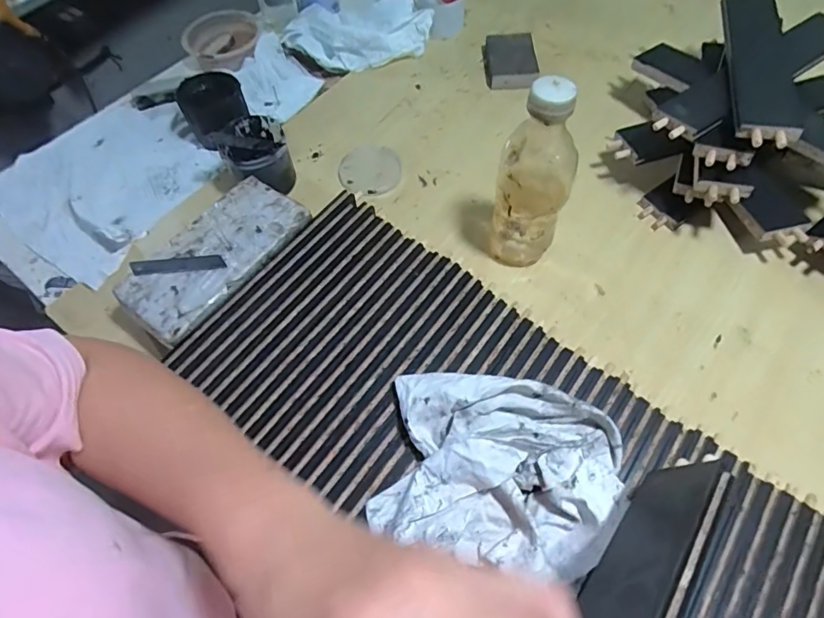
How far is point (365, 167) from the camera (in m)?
0.65
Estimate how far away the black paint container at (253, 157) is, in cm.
62.6
